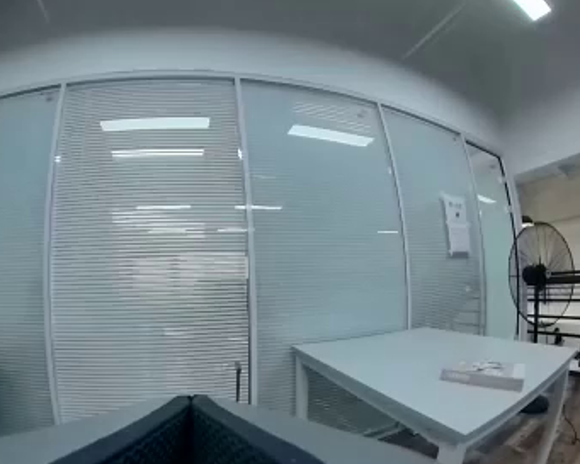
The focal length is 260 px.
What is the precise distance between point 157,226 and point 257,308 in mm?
612

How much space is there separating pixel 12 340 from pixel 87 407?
0.494 meters

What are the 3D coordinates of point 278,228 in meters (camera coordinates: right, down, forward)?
(-0.056, -0.018, 1.291)

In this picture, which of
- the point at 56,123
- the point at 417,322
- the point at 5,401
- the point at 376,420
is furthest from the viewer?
the point at 417,322

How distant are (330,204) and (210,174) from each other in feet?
2.115

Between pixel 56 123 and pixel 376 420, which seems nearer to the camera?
pixel 56 123

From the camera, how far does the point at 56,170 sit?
900mm

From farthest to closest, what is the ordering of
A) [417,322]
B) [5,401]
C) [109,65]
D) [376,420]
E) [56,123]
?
[417,322], [376,420], [109,65], [56,123], [5,401]

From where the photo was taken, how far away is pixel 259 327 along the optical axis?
1.164 meters

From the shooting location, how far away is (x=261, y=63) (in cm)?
147.7

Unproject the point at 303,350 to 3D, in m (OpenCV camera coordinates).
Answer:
(0.085, 0.540, 1.135)

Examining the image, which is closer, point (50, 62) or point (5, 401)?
point (5, 401)

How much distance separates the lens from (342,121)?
62.52 inches

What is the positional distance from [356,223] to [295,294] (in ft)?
1.723

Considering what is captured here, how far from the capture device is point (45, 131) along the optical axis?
2.970 feet

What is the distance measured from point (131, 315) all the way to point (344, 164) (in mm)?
1371

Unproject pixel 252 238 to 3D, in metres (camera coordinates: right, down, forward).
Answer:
(-0.174, 0.030, 1.230)

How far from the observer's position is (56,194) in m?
0.881

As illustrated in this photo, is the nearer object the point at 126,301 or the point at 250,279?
the point at 126,301

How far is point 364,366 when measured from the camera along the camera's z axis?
928 millimetres

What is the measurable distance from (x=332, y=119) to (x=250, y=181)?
666 mm

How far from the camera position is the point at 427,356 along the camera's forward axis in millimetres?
1016

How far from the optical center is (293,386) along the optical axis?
3.853 feet
